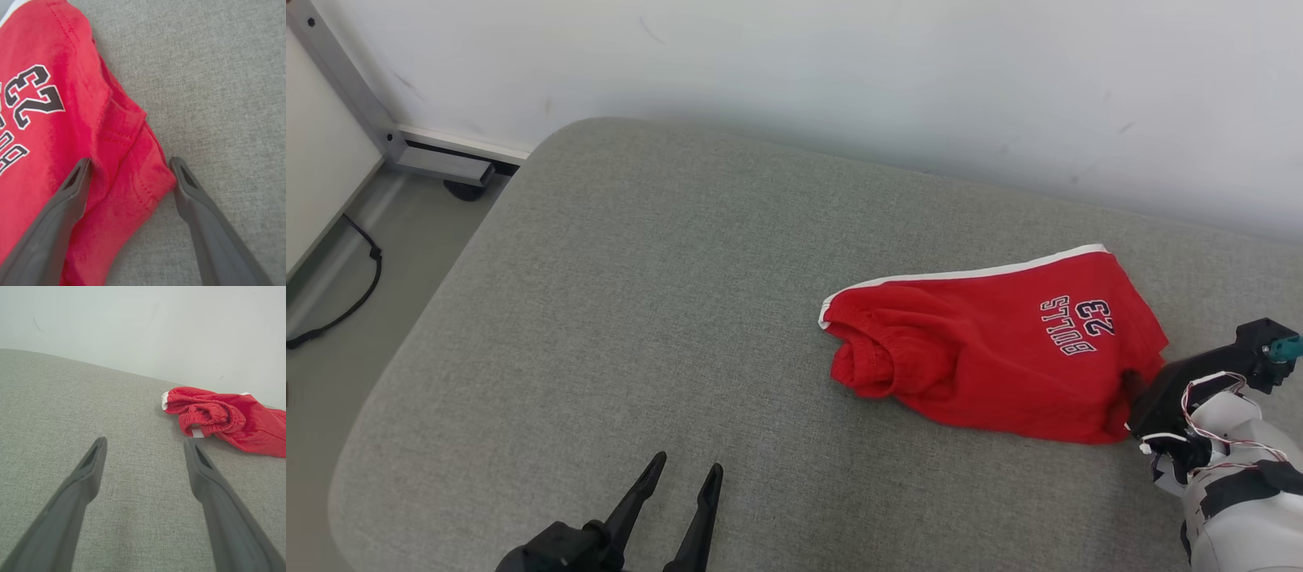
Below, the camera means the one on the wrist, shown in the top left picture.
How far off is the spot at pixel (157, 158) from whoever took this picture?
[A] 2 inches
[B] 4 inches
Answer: [B] 4 inches
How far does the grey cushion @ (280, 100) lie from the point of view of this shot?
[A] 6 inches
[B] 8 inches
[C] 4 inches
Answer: [C] 4 inches
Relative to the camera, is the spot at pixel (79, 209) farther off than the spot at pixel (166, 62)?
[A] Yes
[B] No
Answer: [B] No
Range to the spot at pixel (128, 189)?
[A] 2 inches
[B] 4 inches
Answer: [B] 4 inches
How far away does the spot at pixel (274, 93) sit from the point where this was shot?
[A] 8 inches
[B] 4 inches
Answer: [B] 4 inches
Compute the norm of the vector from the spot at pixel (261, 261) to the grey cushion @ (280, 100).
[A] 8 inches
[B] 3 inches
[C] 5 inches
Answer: [B] 3 inches
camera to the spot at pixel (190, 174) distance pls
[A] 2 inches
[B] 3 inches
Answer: [B] 3 inches
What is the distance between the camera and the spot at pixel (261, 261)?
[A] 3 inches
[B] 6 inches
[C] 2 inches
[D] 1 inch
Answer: [A] 3 inches
